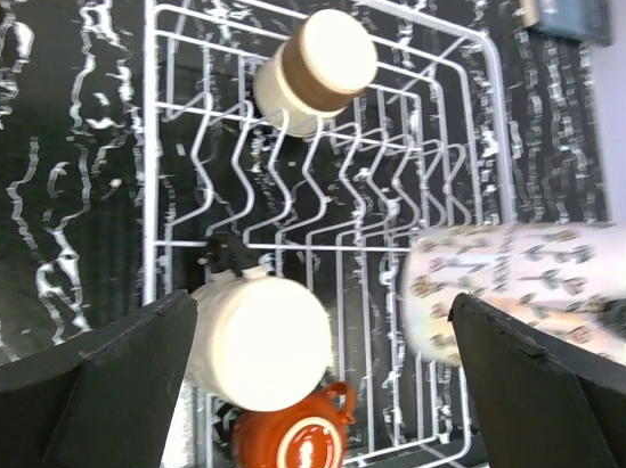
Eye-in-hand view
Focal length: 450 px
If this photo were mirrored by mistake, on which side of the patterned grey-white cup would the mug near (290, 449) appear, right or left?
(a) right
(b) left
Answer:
a
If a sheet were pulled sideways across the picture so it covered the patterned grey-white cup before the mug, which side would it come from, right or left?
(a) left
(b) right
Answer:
b
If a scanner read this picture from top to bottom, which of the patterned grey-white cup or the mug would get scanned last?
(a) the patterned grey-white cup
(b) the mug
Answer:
b
